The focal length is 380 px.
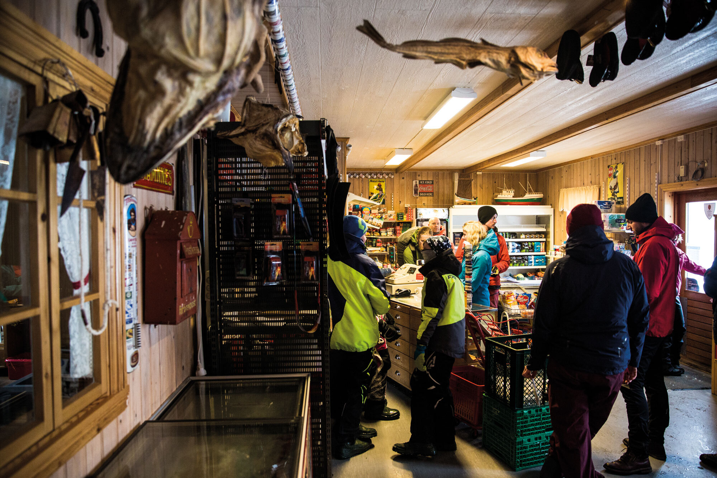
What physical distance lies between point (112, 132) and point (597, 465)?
12.2 feet

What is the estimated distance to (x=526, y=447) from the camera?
2824 mm

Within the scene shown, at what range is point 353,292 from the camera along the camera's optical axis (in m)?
2.91

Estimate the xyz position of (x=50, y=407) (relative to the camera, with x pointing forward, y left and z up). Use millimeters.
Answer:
(1035, 835, -457)

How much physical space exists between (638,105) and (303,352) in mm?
4064

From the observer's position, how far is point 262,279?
2250 mm

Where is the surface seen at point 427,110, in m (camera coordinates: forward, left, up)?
(4.31, -0.78, 1.44)

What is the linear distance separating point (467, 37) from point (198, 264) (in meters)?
2.36

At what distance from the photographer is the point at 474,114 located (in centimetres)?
416

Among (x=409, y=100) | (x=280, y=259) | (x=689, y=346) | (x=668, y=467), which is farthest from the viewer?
(x=689, y=346)

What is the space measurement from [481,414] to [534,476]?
24.1 inches

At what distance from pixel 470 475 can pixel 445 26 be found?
10.4 ft

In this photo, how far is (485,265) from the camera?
4.48 meters

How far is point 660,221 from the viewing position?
128 inches

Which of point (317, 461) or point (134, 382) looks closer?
point (134, 382)

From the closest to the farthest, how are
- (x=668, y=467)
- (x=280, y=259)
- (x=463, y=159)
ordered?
(x=280, y=259) < (x=668, y=467) < (x=463, y=159)

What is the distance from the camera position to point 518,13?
237 cm

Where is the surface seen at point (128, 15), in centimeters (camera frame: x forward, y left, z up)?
(69, 41, 40)

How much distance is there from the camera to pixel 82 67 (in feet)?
3.79

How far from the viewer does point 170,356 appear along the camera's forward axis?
74.5 inches

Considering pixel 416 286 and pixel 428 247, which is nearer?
pixel 428 247

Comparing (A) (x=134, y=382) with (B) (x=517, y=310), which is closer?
(A) (x=134, y=382)

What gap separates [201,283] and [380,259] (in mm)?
6432
